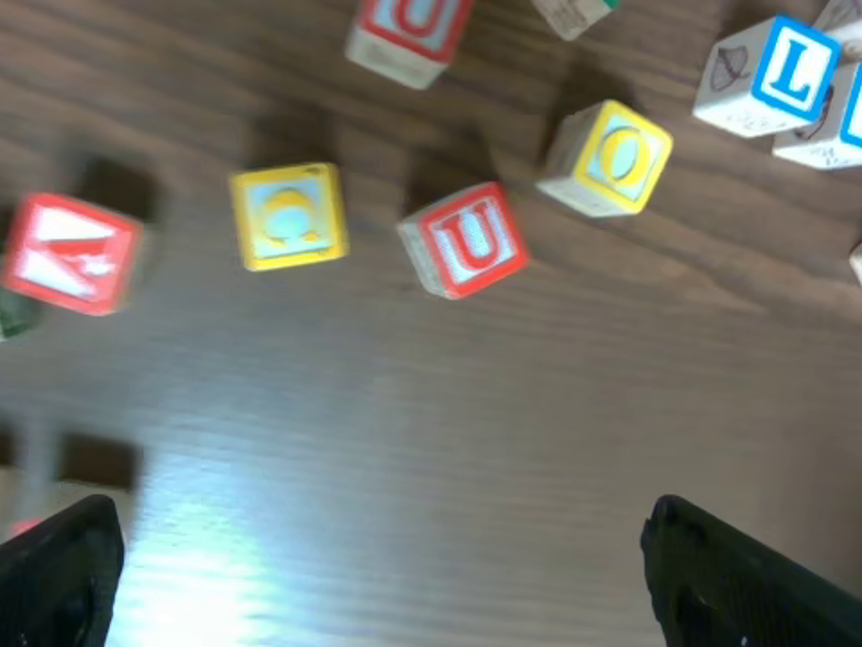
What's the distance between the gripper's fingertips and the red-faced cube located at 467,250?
The red-faced cube located at 467,250 is 11.5 centimeters away.

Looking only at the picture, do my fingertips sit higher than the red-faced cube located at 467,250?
No.

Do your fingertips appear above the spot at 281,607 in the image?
Yes.

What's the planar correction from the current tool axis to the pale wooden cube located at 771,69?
It's 13.8 centimeters to the right and 6.3 centimeters up in the gripper's frame.

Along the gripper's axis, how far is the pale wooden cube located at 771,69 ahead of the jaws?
Around 15.0 centimeters to go.

